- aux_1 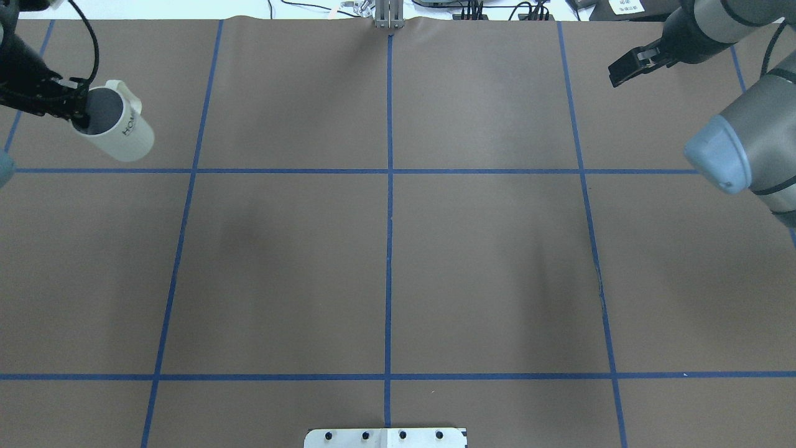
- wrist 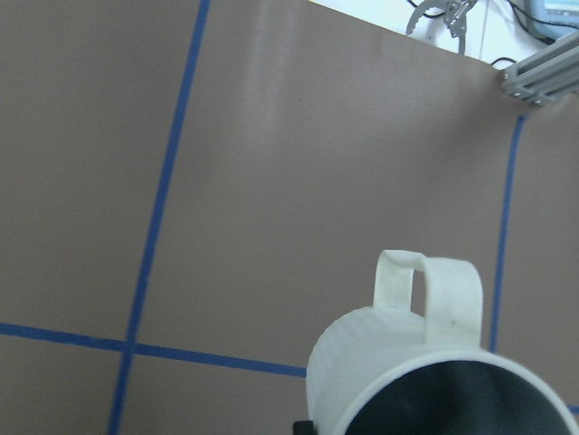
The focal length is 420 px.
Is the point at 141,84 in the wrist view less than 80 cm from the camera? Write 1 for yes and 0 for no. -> 1
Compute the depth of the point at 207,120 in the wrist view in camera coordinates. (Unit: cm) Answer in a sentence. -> The distance from the camera to the point at 207,120 in the wrist view comes out to 41.4 cm.
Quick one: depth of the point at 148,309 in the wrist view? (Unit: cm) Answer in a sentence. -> The point at 148,309 in the wrist view has a depth from the camera of 39.0 cm.
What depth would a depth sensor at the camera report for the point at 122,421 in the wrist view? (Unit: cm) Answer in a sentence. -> The range from the camera to the point at 122,421 in the wrist view is 37.8 cm.
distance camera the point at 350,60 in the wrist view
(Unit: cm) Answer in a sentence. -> The point at 350,60 in the wrist view is at a depth of 43.5 cm.
